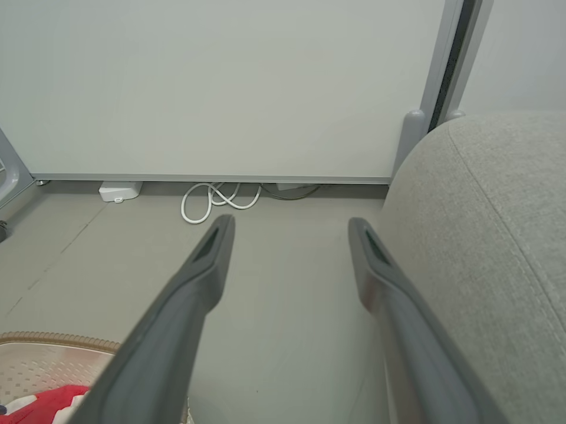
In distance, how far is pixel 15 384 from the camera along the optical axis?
0.367 meters

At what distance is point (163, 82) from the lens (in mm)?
585

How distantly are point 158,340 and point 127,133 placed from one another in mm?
723

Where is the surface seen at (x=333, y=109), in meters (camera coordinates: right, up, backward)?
(0.104, 0.211, -0.589)

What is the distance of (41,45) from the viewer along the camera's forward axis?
1.822ft

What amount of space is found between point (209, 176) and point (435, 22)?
0.565m

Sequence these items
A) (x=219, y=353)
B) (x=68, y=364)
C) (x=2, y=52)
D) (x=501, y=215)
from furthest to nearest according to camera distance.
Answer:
(x=2, y=52), (x=219, y=353), (x=68, y=364), (x=501, y=215)

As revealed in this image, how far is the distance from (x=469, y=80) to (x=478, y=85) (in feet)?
0.075

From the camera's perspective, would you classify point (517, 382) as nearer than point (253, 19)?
Yes

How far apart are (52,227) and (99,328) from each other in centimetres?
37.0

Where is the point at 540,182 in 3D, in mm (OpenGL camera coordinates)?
(183, 21, -193)

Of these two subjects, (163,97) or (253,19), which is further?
(163,97)

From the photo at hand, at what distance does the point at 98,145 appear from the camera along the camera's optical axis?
0.699 m

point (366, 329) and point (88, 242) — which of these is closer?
point (366, 329)

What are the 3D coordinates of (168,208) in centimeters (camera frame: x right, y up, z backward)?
(-30.0, 1.0, -76.6)

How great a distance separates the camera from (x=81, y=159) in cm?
73.4

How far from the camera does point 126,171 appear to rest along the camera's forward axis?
0.744m

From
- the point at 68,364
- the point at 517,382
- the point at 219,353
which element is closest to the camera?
the point at 517,382

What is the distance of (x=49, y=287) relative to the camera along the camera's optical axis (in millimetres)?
592

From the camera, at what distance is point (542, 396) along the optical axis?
12.2 centimetres

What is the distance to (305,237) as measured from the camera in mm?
666

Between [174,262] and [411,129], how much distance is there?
0.576 meters

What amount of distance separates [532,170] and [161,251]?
2.132ft
